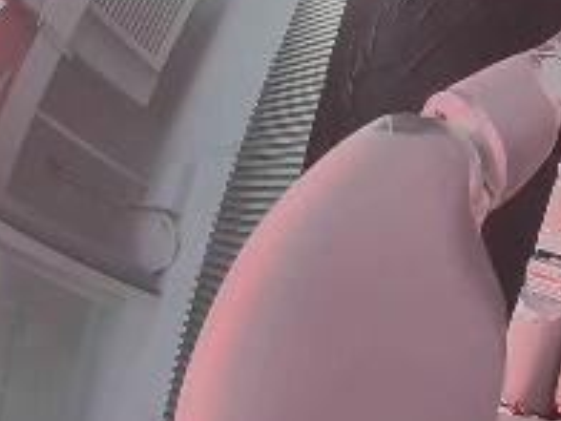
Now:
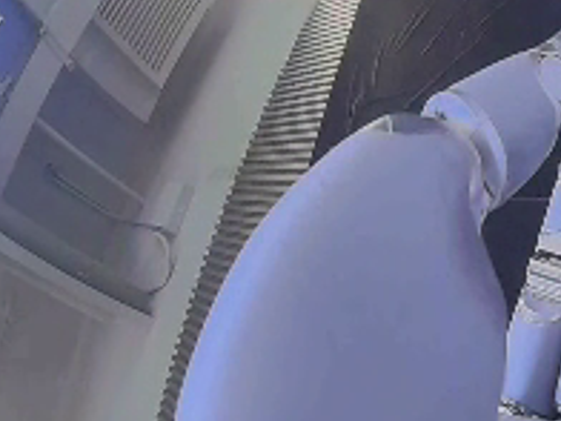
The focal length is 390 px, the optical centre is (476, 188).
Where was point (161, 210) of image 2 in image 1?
[165, 192]
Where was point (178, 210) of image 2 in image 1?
[182, 190]
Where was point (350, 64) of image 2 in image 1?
[347, 34]
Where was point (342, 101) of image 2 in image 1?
[340, 72]
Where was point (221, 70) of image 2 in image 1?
[219, 48]
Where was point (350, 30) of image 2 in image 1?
[347, 1]
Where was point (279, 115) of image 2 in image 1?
[278, 90]
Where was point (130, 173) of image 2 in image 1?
[132, 157]
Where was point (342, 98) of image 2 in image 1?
[340, 69]
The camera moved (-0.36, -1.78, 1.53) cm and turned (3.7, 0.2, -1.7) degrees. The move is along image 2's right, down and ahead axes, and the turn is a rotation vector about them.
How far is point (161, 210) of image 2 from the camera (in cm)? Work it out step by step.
Match in image 1: (165, 192)
Lens distortion: too large to triangulate
Depth by eye ≈ 144.7 cm
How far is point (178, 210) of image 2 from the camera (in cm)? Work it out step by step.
Match in image 1: (182, 190)
Lens distortion: too large to triangulate
Depth by eye ≈ 142.3 cm
